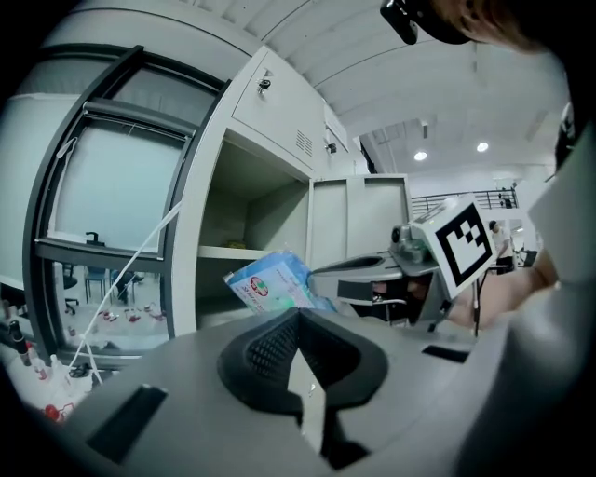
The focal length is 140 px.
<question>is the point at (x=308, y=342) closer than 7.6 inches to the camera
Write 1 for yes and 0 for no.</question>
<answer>1</answer>
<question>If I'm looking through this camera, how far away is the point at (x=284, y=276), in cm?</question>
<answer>roughly 16.3 centimeters</answer>
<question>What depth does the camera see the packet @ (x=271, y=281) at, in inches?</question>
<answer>roughly 6.7 inches</answer>
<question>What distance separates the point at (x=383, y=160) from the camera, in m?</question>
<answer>roughly 4.392 meters</answer>
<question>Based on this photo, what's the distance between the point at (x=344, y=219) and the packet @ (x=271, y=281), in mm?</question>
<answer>roughly 244 millimeters</answer>
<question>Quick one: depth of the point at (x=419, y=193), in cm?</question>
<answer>roughly 447.5 centimeters</answer>
